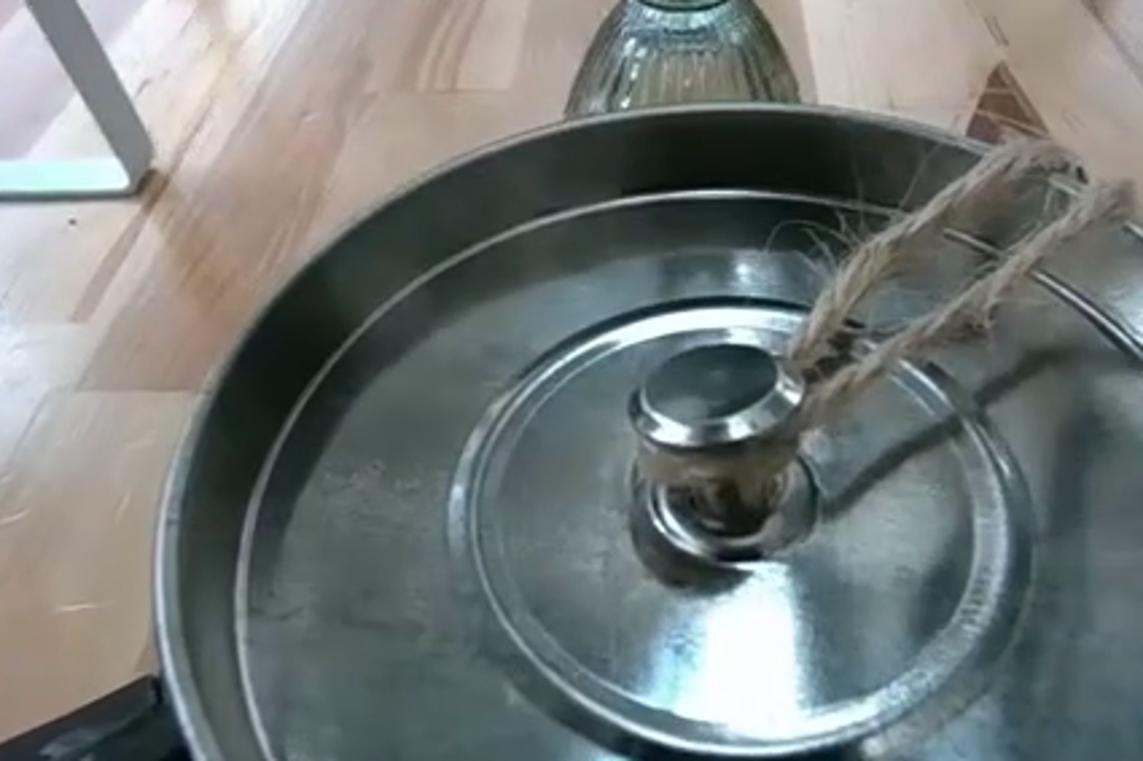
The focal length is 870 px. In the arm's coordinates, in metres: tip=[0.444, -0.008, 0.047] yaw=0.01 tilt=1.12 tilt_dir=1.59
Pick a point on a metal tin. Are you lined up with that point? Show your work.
Metal tin: pixel (757, 525)
Going straight down, the gripper lands at: (707, 627)
Error right in the image ≈ 0.005 m
Error up in the image ≈ -0.002 m
Image right, in the arm's axes = (cos(yaw), sin(yaw)) = (cos(0.01), sin(0.01)) = (1.000, 0.010)
Image up, in the arm's axes = (-sin(yaw), cos(yaw)) = (-0.010, 1.000)
Move = error right × image right + error up × image up = 0.005 × (1.000, 0.010) + (-0.002) × (-0.010, 1.000) = (0.005, -0.002) m
Goal = tip + move = (0.444, -0.008) + (0.005, -0.002) = (0.449, -0.010) m
Distance to move = √(0.005² + (-0.002)²) = 0.005 m
Lined up (within 0.02 m)? 0.005 < 0.02, so yes
